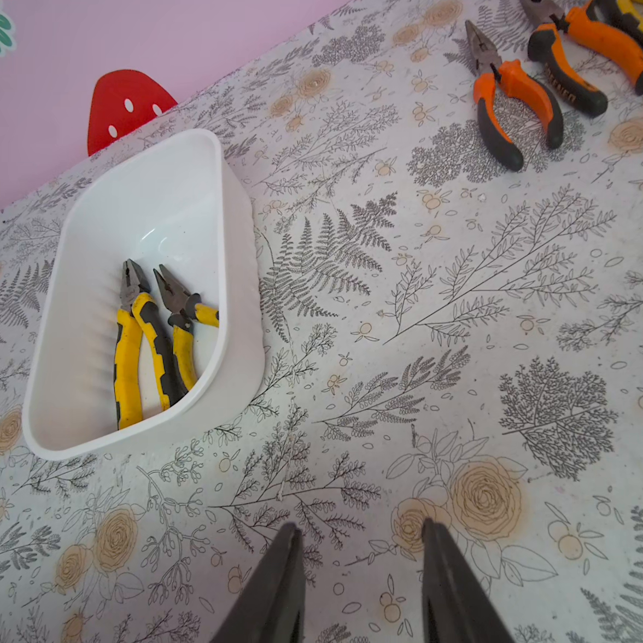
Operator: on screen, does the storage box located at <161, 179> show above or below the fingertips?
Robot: above
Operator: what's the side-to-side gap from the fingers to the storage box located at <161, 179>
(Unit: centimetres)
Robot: left by 19.2
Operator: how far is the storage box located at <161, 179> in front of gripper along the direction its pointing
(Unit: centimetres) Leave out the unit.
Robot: 29.2
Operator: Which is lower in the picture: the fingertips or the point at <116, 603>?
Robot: the point at <116, 603>
